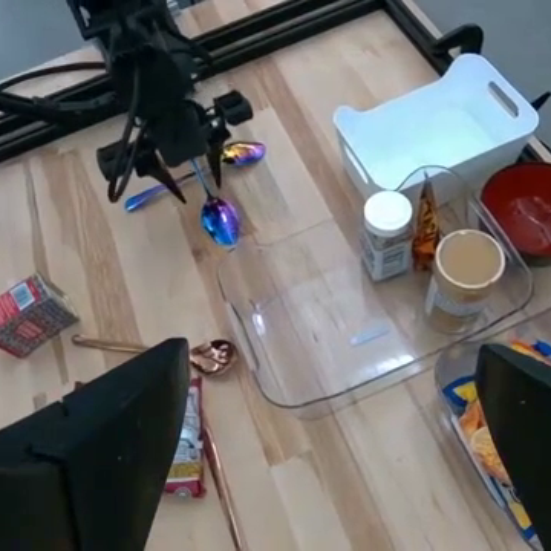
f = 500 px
To grasp the white-capped seasoning jar at x=386, y=236, the gripper must open about 0.05 m.
The z-distance from the camera to the white-capped seasoning jar at x=386, y=236 is 0.47 m.
The white-capped seasoning jar at x=386, y=236 and the copper spoon at x=216, y=352 sit about 0.22 m from each other.
The copper spoon at x=216, y=352 is at a depth of 0.53 m.
